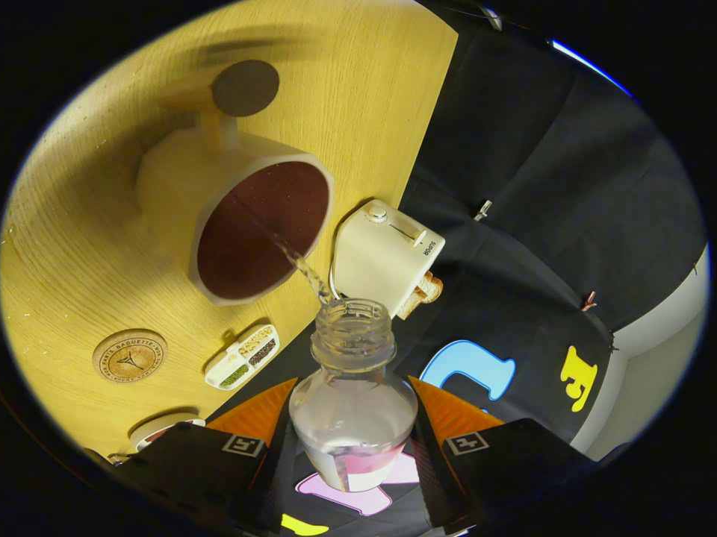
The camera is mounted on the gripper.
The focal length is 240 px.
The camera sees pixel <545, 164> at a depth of 0.642 m.
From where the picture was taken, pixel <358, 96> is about 0.218 m away.
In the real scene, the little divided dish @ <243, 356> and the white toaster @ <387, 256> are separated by 0.293 m, point to point.
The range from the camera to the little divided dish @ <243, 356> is 0.335 m.
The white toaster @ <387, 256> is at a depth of 0.369 m.
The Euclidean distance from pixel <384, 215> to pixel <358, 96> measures 0.222 m.
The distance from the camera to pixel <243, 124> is 0.145 m.
